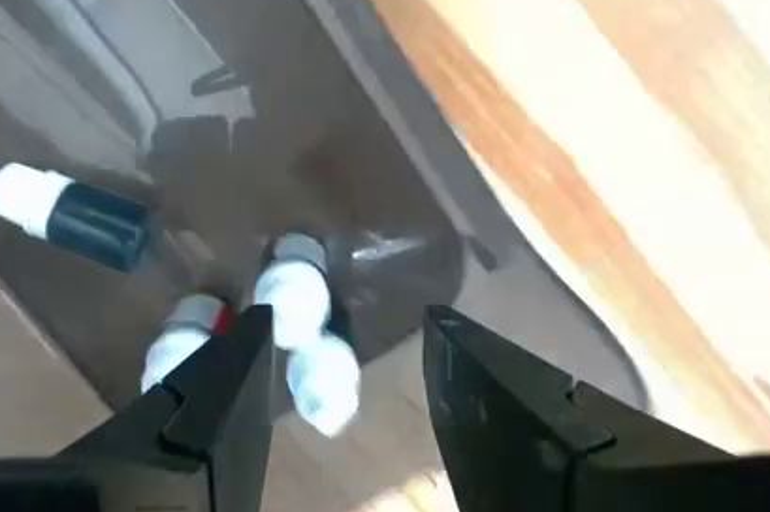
What is the projected distance from the fingertips to the bottle at (x=70, y=213) along the approach direction (mm)? 52 mm
What is the projected distance from the fingertips to the white cap at (x=19, y=187) along the approach direction (mm)? 56 mm
Gripper needs to face the white cap at (x=19, y=187). What's the shift across and up/down (mm)? Left 83 mm / up 9 mm
Sideways distance, fingertips to the bottle at (x=70, y=213) (mm)? Left 69 mm
